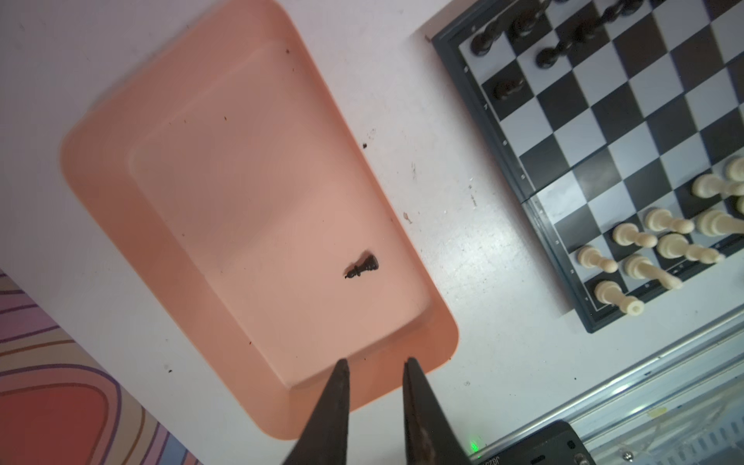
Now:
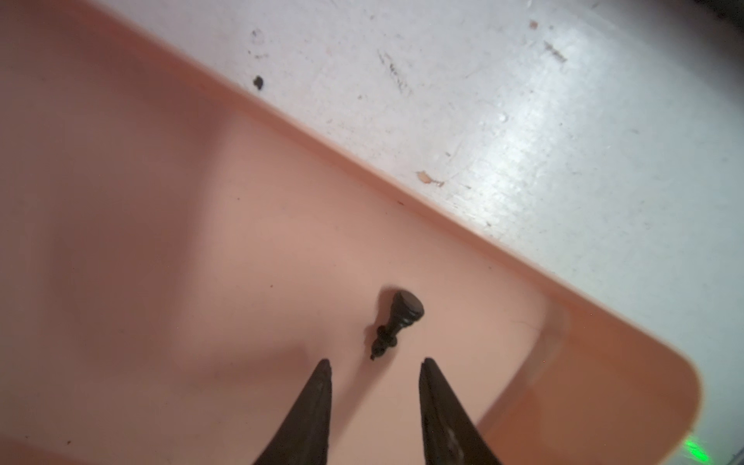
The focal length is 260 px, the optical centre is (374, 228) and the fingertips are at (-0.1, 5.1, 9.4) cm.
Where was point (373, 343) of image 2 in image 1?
[349, 271]
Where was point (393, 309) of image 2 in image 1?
[366, 260]
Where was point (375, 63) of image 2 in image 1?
[409, 164]
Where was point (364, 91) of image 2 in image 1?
[400, 171]
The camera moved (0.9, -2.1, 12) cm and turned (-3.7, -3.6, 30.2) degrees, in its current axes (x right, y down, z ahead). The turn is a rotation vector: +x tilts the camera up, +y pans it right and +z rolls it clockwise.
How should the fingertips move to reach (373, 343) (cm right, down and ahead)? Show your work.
Same point in image 1: (349, 271)
Lens distortion: small
With the camera's turn undone = (349, 271) rotated by (3.7, 3.6, -30.2) degrees = (385, 257)
Parallax in y = 257 − 343 = -86 px
Pixels from centre = 257 − 228 = 29 px
Depth = (focal length × move down − pixels from centre × move ahead) / parallax = (260 × (-2.1) − 29 × 12) / (-86) = (-546 − 348) / (-86) = -894 / (-86) = 10.4 cm
Right of the camera ≈ -0.1 cm
Down from the camera ≈ 4.3 cm
Offset = (right, down, depth) − fingertips = (-0.1, 4.3, 10.4) − (-0.1, 5.1, 9.4) = (0.0, -0.8, 1.0) cm
Would closing now pinch that exact spot? maybe
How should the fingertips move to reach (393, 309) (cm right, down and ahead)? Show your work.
Same point in image 1: (366, 260)
Lens distortion: small
With the camera's turn undone = (366, 260) rotated by (3.7, 3.6, -30.2) degrees = (394, 239)
Parallax in y = 239 − 309 = -70 px
Pixels from centre = 239 − 228 = 11 px
Depth = (focal length × move down − pixels from centre × move ahead) / parallax = (260 × (-2.1) − 11 × 12) / (-70) = (-546 − 132) / (-70) = -678 / (-70) = 9.7 cm
Right of the camera ≈ 0.7 cm
Down from the camera ≈ 2.8 cm
Offset = (right, down, depth) − fingertips = (0.7, 2.8, 9.7) − (-0.1, 5.1, 9.4) = (0.8, -2.3, 0.3) cm
Would closing now pinch that exact spot? no
